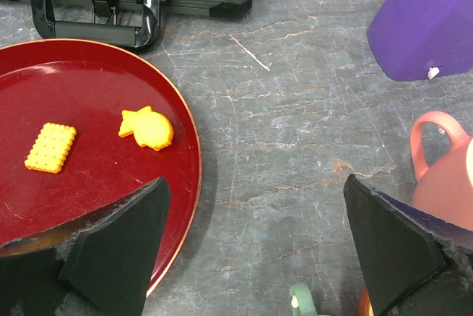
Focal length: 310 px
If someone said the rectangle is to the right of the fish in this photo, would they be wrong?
yes
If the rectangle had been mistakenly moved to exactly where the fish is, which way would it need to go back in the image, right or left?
left
